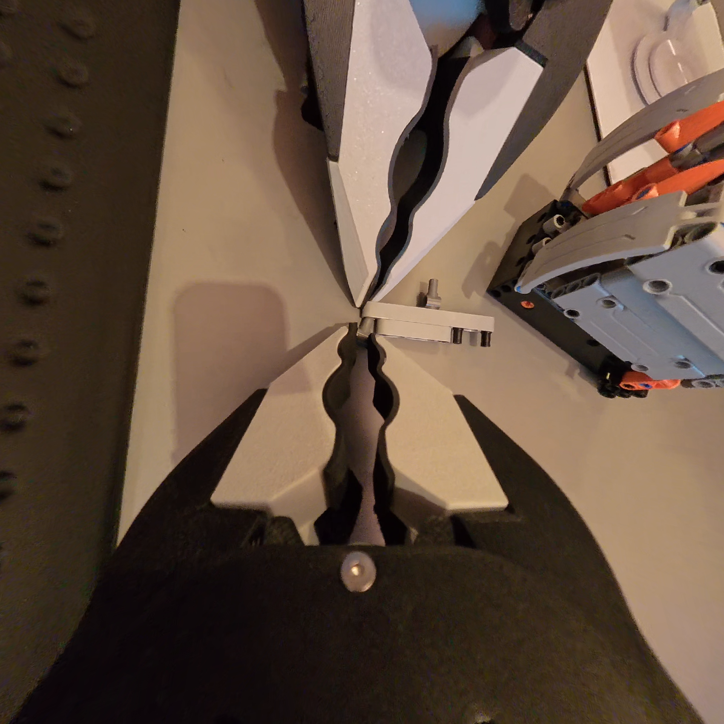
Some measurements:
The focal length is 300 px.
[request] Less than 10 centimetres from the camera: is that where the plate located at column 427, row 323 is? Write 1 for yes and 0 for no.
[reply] 0
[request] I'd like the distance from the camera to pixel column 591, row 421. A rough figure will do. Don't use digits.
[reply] Nineteen centimetres
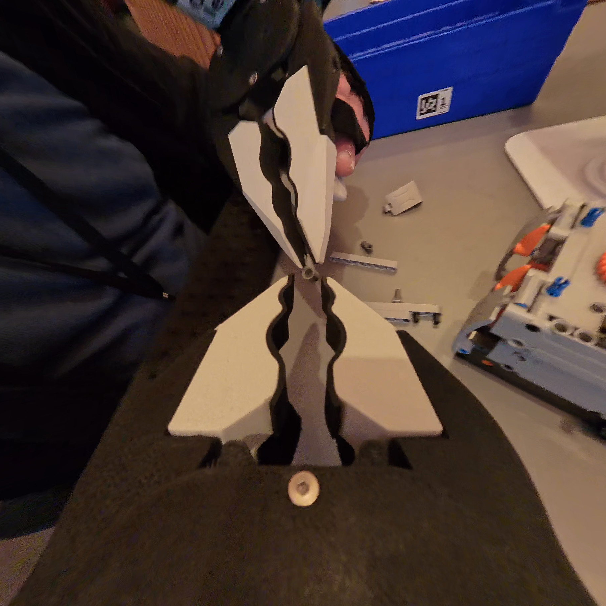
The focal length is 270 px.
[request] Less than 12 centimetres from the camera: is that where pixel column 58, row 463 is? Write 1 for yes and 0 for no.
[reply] 0
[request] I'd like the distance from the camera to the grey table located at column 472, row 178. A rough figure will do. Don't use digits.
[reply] Thirty-one centimetres
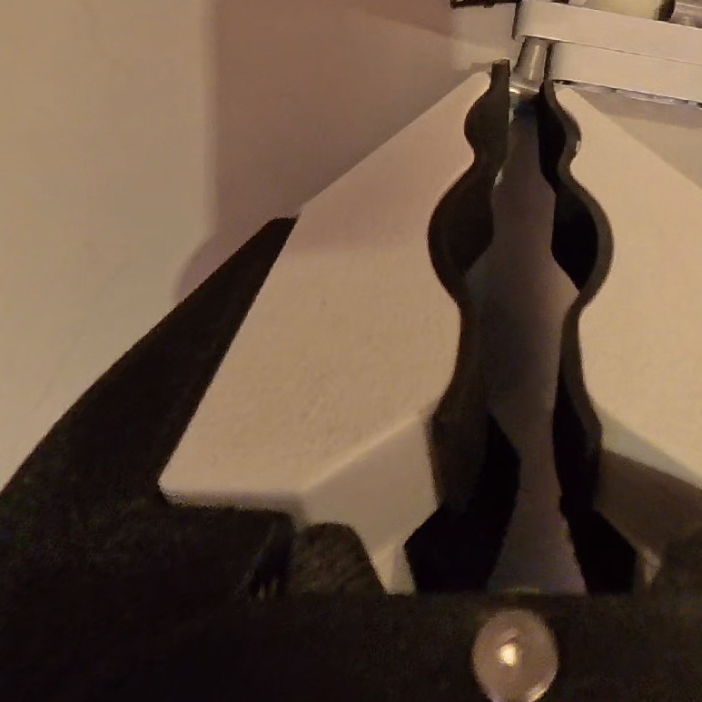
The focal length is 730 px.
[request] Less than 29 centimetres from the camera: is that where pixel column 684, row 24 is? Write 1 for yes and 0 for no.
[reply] 1
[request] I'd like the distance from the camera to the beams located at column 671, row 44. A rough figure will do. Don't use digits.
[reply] Thirteen centimetres
